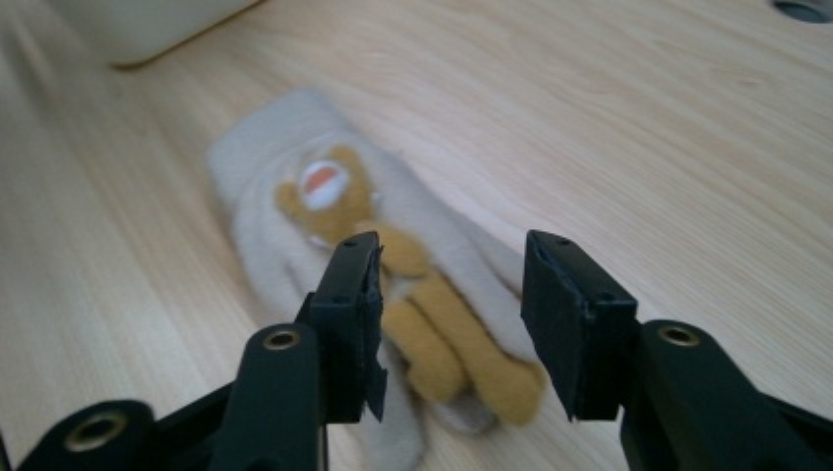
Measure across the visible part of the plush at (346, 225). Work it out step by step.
True span ≈ 18.8 cm
Edge pixels: (261, 109), (490, 421)
Span in pixels = √((490 - 261)² + (421 - 109)²) = 387 px
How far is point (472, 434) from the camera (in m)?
0.18
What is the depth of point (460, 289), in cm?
17.1
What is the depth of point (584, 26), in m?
0.29
